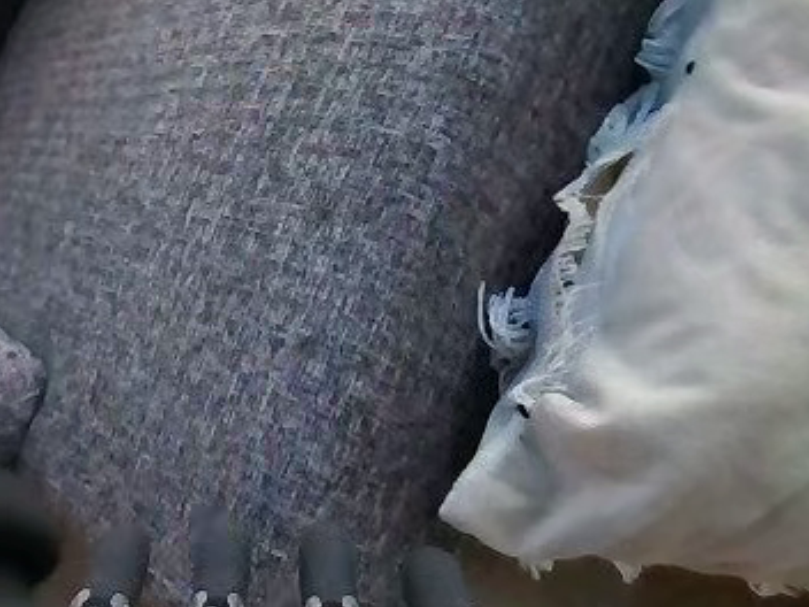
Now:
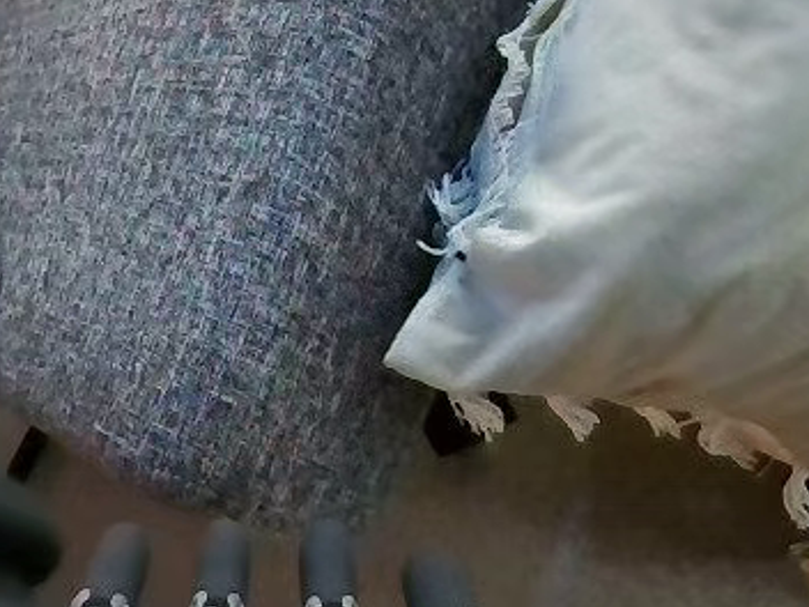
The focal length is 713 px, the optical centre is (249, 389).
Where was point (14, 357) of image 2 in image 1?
[60, 467]
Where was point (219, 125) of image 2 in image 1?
[275, 272]
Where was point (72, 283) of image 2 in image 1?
[120, 404]
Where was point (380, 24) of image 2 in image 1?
[441, 188]
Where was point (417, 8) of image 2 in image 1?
[477, 169]
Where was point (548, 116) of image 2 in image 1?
[613, 285]
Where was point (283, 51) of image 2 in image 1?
[342, 207]
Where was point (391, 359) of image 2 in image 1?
[447, 514]
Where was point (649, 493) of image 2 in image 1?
[687, 591]
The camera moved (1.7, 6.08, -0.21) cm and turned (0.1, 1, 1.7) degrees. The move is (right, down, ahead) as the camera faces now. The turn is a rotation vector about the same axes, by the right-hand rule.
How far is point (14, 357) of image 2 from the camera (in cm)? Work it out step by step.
In image 1: (60, 467)
Lens distortion: small
With the camera's turn undone = (60, 467) rotated by (-0.1, -1, -1.7) degrees = (49, 474)
Parallax in y = 474 - 357 = 117 px
Pixels from centre = 474 - 389 = 85 px
Depth = (focal length · move down - pixels from centre · move ahead) / parallax = (713 · 6.08 - 85 · (-0.21)) / 117 = (4335.04 - (-17.85)) / 117 = 4352.89 / 117 = 37.2 cm
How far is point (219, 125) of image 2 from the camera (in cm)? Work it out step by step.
In image 1: (275, 272)
Lens distortion: small
With the camera's turn undone = (275, 272) rotated by (-0.1, -1, -1.7) degrees = (259, 273)
Parallax in y = 273 - 125 = 148 px
Pixels from centre = 273 - 389 = -116 px
Depth = (focal length · move down - pixels from centre · move ahead) / parallax = (713 · 6.08 - (-116) · (-0.21)) / 148 = (4335.04 - 24.36) / 148 = 4310.68 / 148 = 29.1 cm
